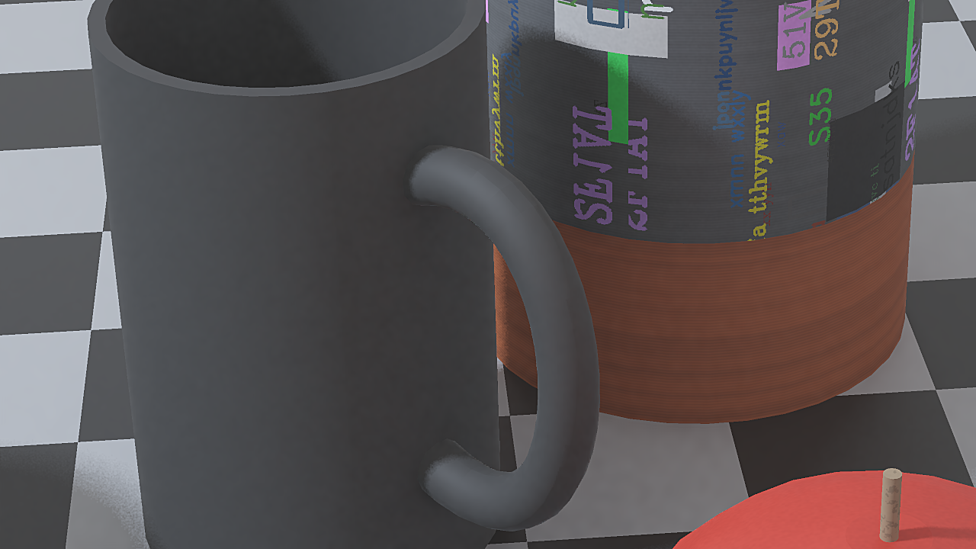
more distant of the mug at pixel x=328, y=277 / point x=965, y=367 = Point x=965, y=367.
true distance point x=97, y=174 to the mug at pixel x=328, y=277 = 192 mm.
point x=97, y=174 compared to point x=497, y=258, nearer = Point x=497, y=258.
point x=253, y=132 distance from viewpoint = 420 mm.
